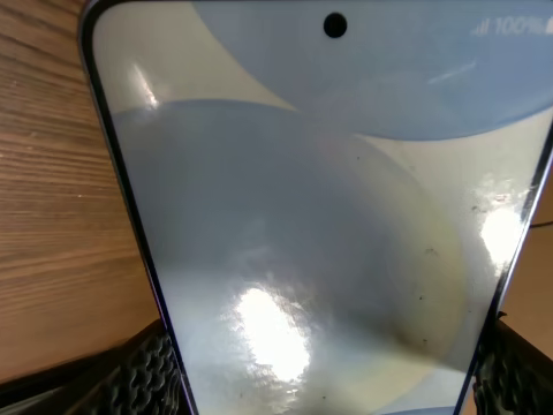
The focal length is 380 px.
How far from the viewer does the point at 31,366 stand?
13.20 inches

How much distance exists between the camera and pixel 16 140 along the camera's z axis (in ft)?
0.473

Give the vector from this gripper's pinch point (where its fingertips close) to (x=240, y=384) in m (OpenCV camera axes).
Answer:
(-0.017, 0.011, 0.001)

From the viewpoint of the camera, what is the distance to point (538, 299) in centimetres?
70.1

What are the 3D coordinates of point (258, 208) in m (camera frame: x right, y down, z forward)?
(-0.003, 0.000, 0.069)

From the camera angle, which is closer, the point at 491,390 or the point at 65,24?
the point at 491,390

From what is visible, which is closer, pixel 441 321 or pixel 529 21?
pixel 529 21

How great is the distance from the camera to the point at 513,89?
0.176ft

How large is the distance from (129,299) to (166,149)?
0.950 feet

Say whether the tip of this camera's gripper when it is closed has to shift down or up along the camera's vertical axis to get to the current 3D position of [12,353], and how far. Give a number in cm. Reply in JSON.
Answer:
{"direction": "down", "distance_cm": 7.4}

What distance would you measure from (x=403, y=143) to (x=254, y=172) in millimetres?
26

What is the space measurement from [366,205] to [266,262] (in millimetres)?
23

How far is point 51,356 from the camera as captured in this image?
34.1cm

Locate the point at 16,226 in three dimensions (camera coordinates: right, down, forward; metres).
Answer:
(-0.118, 0.009, 0.182)

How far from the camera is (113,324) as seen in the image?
352 millimetres

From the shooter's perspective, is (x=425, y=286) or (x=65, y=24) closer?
(x=425, y=286)

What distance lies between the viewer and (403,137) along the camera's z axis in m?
0.060

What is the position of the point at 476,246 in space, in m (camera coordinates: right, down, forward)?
(0.038, 0.007, 0.068)

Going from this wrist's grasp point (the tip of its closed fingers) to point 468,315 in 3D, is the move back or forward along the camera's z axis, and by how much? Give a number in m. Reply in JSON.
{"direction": "back", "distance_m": 0.018}

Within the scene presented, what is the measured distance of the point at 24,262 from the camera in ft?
0.683

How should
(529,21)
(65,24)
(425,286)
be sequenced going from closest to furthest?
(529,21) → (425,286) → (65,24)

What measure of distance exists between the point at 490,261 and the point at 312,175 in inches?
1.54

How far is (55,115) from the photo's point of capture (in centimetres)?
14.3

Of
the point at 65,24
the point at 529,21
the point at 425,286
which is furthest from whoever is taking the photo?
the point at 65,24

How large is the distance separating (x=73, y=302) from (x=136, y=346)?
0.223 m

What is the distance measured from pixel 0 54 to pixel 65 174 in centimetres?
6.2

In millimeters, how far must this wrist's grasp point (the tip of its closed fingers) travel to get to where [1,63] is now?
121
